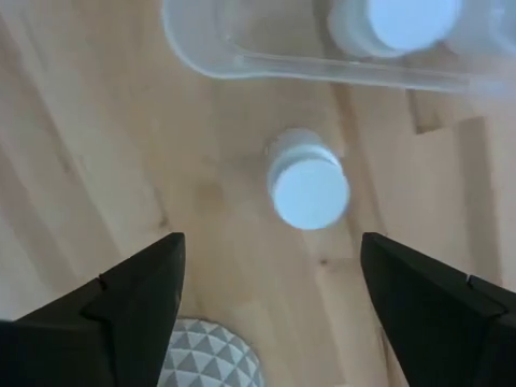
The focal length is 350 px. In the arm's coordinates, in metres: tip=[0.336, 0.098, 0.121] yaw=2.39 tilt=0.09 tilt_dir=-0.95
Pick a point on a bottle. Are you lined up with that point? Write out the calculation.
Bottle: pixel (310, 191)
Spot straight below the gripper: (281, 182)
Offset right in the picture ≈ 0.014 m
Offset up in the picture ≈ -0.005 m
Picture right, in the arm's axes = (cos(yaw), sin(yaw)) = (cos(2.39), sin(2.39)) = (-0.731, 0.683)
Picture up, in the arm's axes = (-sin(yaw), cos(yaw)) = (-0.683, -0.731)
Move = offset right * picture right + offset up * picture up = 0.014 * (-0.731, 0.683) + (-0.005) * (-0.683, -0.731) = (-0.007, 0.013) m
Goal = tip + move = (0.336, 0.098) + (-0.007, 0.013) = (0.329, 0.111) m
Distance to move = sqrt((-0.007)^2 + 0.013^2) = 0.015 m
Lined up (within 0.02 m)? 0.015 < 0.02, so yes
